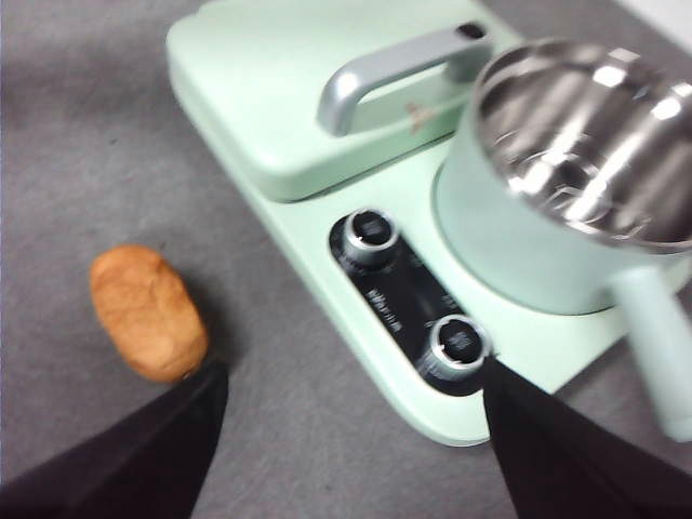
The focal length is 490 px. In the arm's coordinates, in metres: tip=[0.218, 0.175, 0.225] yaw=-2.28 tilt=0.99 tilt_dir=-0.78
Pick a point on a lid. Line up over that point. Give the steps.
Lid: at (255, 62)
Spot straight below the gripper: (314, 504)
Gap right in the picture ~ -0.062 m
Gap up in the picture ~ 0.258 m
Picture right, in the arm's axes = (cos(yaw), sin(yaw)) = (cos(-2.28), sin(-2.28)) = (-0.651, -0.759)
Picture up, in the arm's axes = (-sin(yaw), cos(yaw)) = (0.759, -0.651)
Move = gap right * picture right + gap up * picture up = -0.062 * (-0.651, -0.759) + 0.258 * (0.759, -0.651) = (0.236, -0.121) m
Target = tip + move = (0.218, 0.175) + (0.236, -0.121) = (0.454, 0.054) m
Length of the move = sqrt(0.236**2 + (-0.121)**2) = 0.265 m
Already lined up (within 0.02 m)? 0.265 >= 0.02, so no
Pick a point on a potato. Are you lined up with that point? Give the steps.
Potato: at (147, 314)
Spot straight below the gripper: (314, 504)
Gap right in the picture ~ -0.105 m
Gap up in the picture ~ 0.088 m
Picture right, in the arm's axes = (cos(yaw), sin(yaw)) = (cos(-2.28), sin(-2.28)) = (-0.651, -0.759)
Picture up, in the arm's axes = (-sin(yaw), cos(yaw)) = (0.759, -0.651)
Move = gap right * picture right + gap up * picture up = -0.105 * (-0.651, -0.759) + 0.088 * (0.759, -0.651) = (0.135, 0.022) m
Target = tip + move = (0.218, 0.175) + (0.135, 0.022) = (0.353, 0.197) m
Length of the move = sqrt(0.135**2 + 0.022**2) = 0.137 m
Lined up (within 0.02 m)? 0.137 >= 0.02, so no
